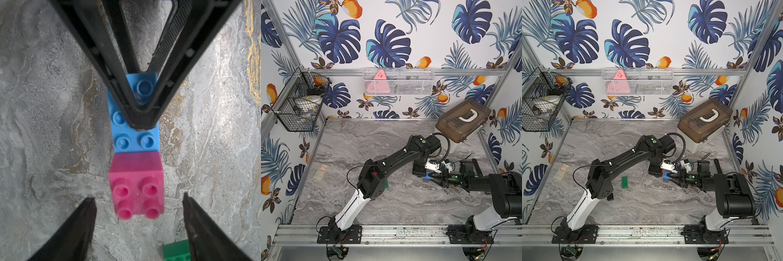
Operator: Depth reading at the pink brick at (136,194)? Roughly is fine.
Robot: approximately 8 centimeters
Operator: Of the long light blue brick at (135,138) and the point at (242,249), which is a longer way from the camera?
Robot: the point at (242,249)
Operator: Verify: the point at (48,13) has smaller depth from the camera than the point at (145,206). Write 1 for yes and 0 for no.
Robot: 0
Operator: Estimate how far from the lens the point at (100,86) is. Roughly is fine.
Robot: approximately 16 centimeters
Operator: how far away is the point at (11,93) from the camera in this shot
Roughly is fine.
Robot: approximately 18 centimeters
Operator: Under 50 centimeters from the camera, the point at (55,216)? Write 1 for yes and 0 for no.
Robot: 1
